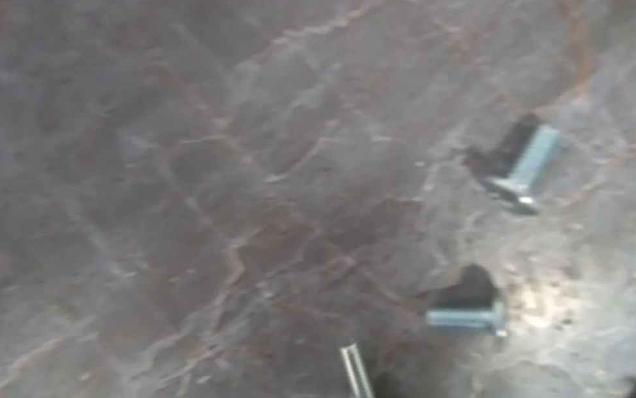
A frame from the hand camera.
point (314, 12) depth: 0.082 m
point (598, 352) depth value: 0.088 m
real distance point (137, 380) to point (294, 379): 0.035 m
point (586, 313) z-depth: 0.086 m
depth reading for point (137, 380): 0.102 m
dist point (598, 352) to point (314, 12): 0.089 m
